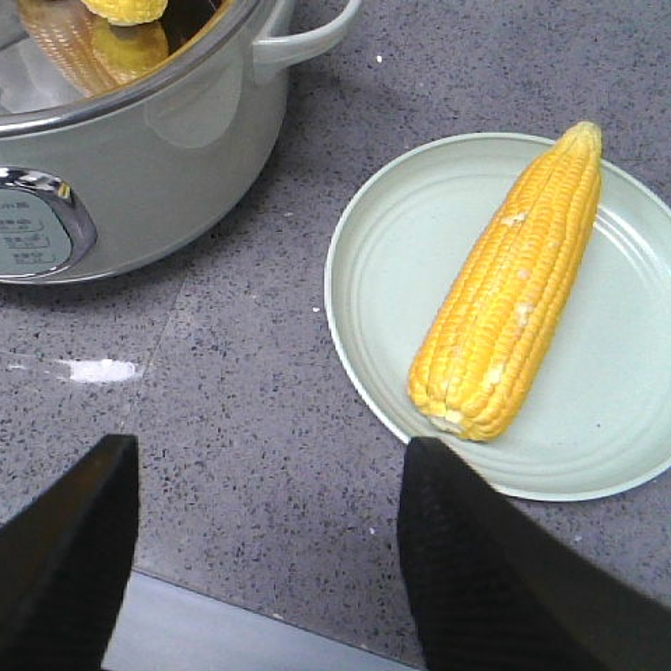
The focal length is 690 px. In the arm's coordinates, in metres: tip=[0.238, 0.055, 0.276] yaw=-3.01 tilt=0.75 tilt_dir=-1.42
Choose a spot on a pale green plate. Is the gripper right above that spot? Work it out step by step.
Pale green plate: pixel (653, 379)
Going straight down, the gripper lands at: (271, 550)
Offset right in the image ~ 0.189 m
Offset up in the image ~ 0.083 m
Image right, in the arm's axes = (cos(yaw), sin(yaw)) = (cos(-3.01), sin(-3.01)) = (-0.991, -0.131)
Image up, in the arm's axes = (-sin(yaw), cos(yaw)) = (0.131, -0.991)
Move = offset right * image right + offset up * image up = 0.189 * (-0.991, -0.131) + 0.083 * (0.131, -0.991) = (-0.176, -0.107) m
Target = tip + move = (0.238, 0.055) + (-0.176, -0.107) = (0.062, -0.052) m
Distance to move = sqrt((-0.176)**2 + (-0.107)**2) = 0.206 m
Lined up (within 0.02 m)? 0.206 >= 0.02, so no
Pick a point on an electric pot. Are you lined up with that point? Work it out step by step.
Electric pot: pixel (151, 155)
Going straight down, the gripper lands at: (271, 550)
Offset right in the image ~ -0.051 m
Offset up in the image ~ 0.148 m
Image right, in the arm's axes = (cos(yaw), sin(yaw)) = (cos(-3.01), sin(-3.01)) = (-0.991, -0.131)
Image up, in the arm's axes = (-sin(yaw), cos(yaw)) = (0.131, -0.991)
Move = offset right * image right + offset up * image up = -0.051 * (-0.991, -0.131) + 0.148 * (0.131, -0.991) = (0.070, -0.140) m
Target = tip + move = (0.238, 0.055) + (0.070, -0.140) = (0.308, -0.085) m
Distance to move = sqrt(0.070**2 + (-0.140)**2) = 0.157 m
Lined up (within 0.02 m)? 0.157 >= 0.02, so no
